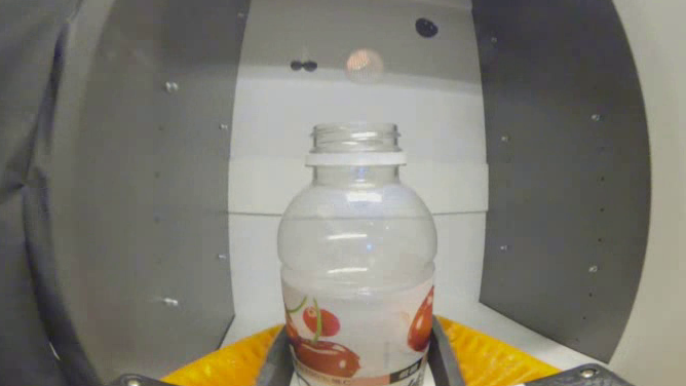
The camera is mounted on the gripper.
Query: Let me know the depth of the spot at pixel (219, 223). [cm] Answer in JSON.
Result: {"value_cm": 36.7}
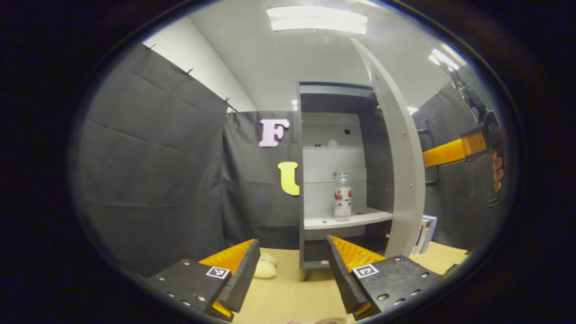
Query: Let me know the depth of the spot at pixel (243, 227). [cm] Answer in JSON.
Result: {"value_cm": 105.8}
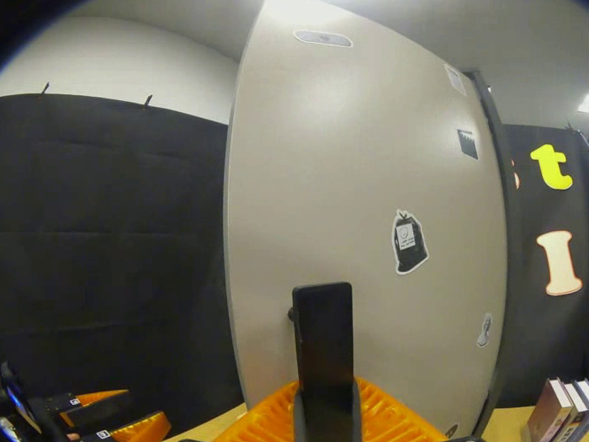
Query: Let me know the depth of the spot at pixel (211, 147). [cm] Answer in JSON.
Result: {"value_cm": 146.7}
